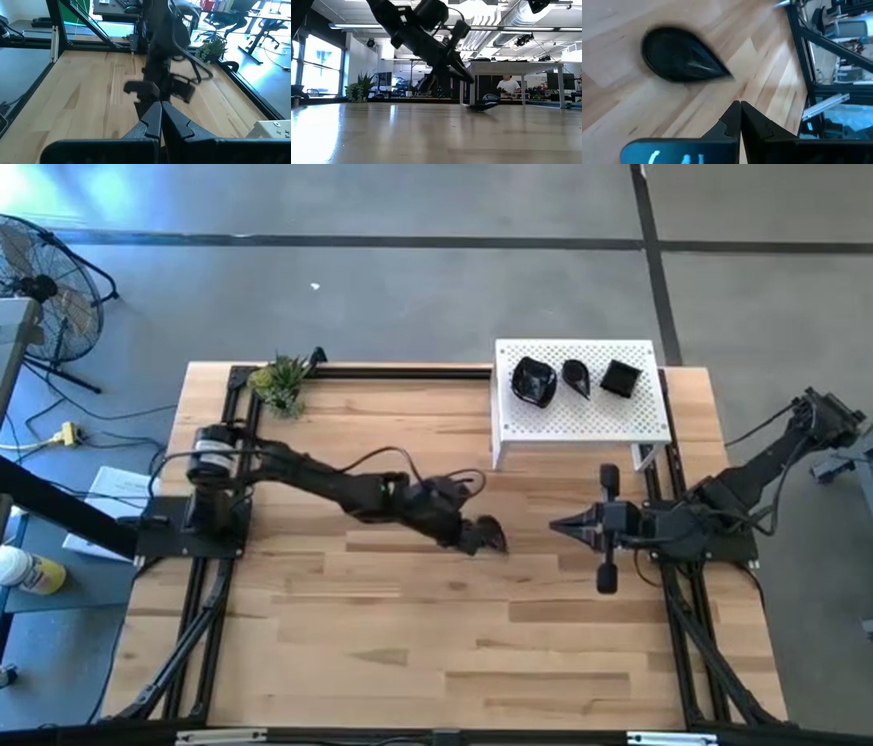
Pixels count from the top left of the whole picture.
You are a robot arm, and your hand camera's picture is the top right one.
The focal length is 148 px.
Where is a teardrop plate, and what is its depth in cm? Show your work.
Pixel: (682, 61)
Edge pixels: (686, 30), (686, 81)
Size in pixels = 81 − 30 = 51 px
Physical size ≈ 5.0 cm
Distance from the camera = focal length × physical size ÷ size in pixels = 148 × 5.0 ÷ 51 = 14.5 cm
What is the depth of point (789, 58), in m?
0.375
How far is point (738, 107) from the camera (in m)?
0.091
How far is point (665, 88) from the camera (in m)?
0.131
